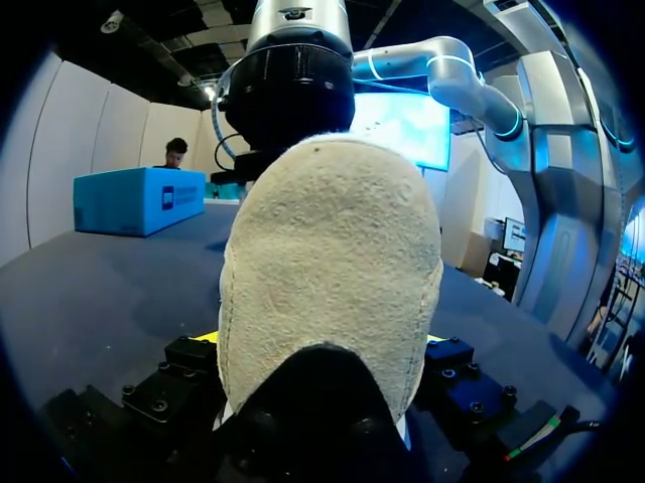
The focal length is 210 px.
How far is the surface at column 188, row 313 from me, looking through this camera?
The surface at column 188, row 313 sits about 6.1 inches away.
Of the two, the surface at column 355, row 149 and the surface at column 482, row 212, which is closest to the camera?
It's the surface at column 355, row 149.
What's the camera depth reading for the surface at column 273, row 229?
Somewhere near 2.6 inches.
